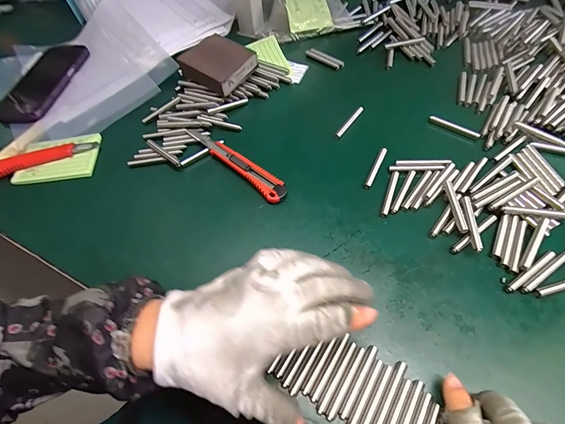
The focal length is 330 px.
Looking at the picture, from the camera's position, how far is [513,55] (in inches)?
18.20

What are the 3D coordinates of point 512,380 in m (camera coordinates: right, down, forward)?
(0.175, 0.129, 0.254)

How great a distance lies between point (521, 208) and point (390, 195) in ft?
0.39

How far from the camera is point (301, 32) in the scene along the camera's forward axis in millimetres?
524

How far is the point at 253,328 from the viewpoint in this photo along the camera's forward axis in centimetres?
20.9

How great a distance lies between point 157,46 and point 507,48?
1.625 ft

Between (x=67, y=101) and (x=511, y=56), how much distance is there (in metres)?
0.62

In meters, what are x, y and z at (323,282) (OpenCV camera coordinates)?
(0.029, 0.051, 0.237)

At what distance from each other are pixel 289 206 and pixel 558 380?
265mm

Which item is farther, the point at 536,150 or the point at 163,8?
the point at 163,8

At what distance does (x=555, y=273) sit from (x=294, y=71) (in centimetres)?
38.5

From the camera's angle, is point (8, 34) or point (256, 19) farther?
point (8, 34)

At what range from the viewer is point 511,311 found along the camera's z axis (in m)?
0.28

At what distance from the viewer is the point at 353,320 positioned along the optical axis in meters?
0.22

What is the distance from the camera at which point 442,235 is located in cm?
32.3

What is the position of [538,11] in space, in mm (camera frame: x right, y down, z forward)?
(368, -287, 498)

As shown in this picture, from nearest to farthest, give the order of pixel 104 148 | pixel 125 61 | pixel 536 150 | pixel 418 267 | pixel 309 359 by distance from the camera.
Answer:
1. pixel 309 359
2. pixel 418 267
3. pixel 536 150
4. pixel 104 148
5. pixel 125 61

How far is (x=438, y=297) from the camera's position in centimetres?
29.2

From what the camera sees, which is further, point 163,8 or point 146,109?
point 163,8

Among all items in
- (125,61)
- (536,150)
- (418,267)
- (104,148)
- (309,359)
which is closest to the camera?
(309,359)

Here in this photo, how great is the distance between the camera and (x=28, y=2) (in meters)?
0.71

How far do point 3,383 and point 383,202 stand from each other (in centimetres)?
34.7

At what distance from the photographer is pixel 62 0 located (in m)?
0.68
